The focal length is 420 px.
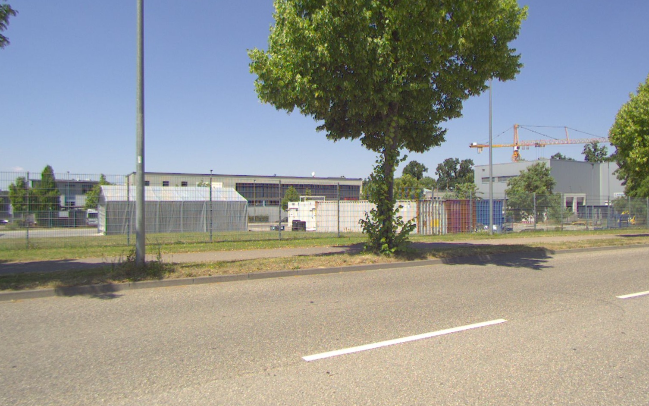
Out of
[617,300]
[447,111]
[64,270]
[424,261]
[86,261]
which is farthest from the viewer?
[447,111]

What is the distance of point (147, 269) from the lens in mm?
7221

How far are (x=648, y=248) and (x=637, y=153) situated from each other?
5.90 m

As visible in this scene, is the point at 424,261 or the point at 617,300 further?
the point at 424,261

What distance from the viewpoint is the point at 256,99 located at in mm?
9469

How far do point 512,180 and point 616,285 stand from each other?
5624 centimetres

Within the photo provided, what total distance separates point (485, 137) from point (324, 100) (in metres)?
12.2

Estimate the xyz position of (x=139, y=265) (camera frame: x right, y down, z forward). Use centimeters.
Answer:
(-319, 104, 730)

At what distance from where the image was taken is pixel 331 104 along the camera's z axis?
11364mm

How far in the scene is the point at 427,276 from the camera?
8.01 meters

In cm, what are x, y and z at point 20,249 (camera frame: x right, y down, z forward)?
(-752, 110, 1048)

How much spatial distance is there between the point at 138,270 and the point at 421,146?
8406mm

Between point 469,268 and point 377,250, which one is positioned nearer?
point 469,268

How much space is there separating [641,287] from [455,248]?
4147 millimetres

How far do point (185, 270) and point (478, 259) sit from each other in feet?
22.5

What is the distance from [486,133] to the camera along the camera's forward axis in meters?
19.5

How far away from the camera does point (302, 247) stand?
1194 cm

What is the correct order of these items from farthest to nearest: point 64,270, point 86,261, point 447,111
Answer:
1. point 447,111
2. point 86,261
3. point 64,270

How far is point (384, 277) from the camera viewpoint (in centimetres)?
801

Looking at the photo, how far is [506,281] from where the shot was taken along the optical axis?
303 inches

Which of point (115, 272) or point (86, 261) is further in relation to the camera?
point (86, 261)

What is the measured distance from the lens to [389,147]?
10.4m

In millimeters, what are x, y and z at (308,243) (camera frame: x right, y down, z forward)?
(-475, 1207, 13124)
